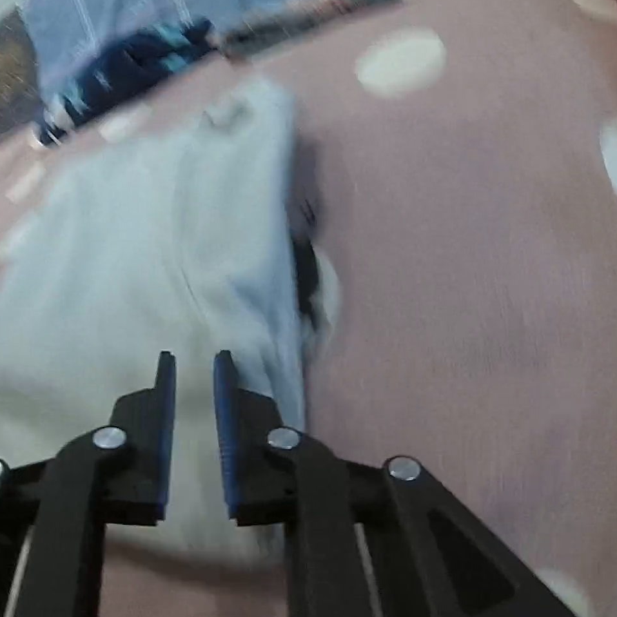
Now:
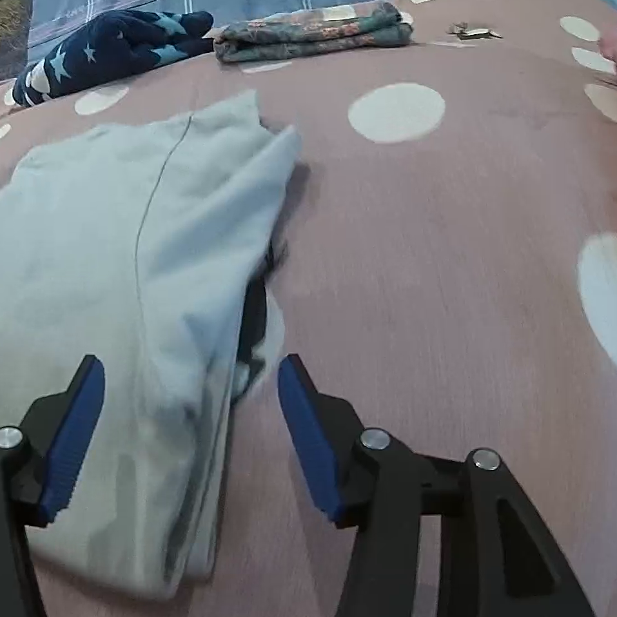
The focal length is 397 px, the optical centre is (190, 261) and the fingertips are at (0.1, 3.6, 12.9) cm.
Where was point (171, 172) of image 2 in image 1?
[197, 169]
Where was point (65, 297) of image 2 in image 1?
[125, 308]
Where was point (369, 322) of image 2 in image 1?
[419, 254]
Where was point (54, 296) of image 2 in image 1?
[115, 310]
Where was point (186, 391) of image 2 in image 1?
[254, 355]
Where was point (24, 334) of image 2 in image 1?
[91, 347]
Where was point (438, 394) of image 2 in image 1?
[502, 309]
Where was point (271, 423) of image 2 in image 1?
[343, 371]
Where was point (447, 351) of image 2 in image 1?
[500, 266]
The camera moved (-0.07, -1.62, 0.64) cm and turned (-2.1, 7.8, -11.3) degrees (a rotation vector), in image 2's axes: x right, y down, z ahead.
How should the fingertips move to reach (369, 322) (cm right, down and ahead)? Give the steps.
Match in image 1: (419, 254)
Lens distortion: significant, but it mostly cancels in the depth
Corrected for the turn = (419, 254) rotated by (2.1, -7.8, 11.3) degrees = (351, 277)
Parallax in y = 277 - 322 = -45 px
Pixels from centre = 277 - 261 = 16 px
Depth = (focal length · move down - pixels from centre · move ahead) / parallax = (397 · (-1.62) - 16 · 0.64) / (-45) = (-643.14 - 10.24) / (-45) = -653.38 / (-45) = 14.5 cm
Right of the camera ≈ 7.1 cm
Down from the camera ≈ 2.4 cm
From the fingertips = (right, down, depth) - fingertips = (7.1, 2.4, 14.5) - (0.1, 3.6, 12.9) = (7.0, -1.2, 1.6) cm
If I closed now, would that point be between the fingertips? no
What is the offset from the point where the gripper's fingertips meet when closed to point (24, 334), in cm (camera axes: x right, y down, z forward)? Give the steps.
Match in image 1: (91, 347)
Lens distortion: too large to triangulate
Depth ≈ 18.1 cm
Right of the camera ≈ -8.1 cm
Down from the camera ≈ 3.6 cm
From the fingertips = (right, down, depth) - fingertips = (-8.1, 3.6, 18.1) - (0.1, 3.6, 12.9) = (-8.2, 0.0, 5.2) cm
If I closed now, would that point be between the fingertips? no
